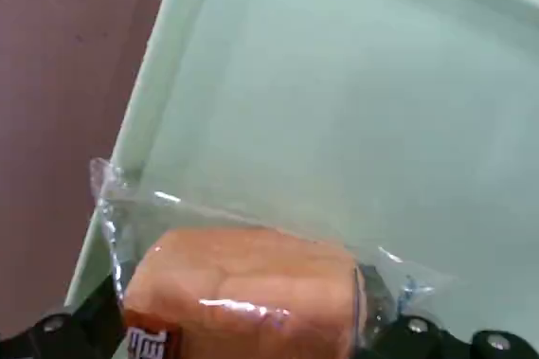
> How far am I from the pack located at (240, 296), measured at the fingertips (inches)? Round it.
2
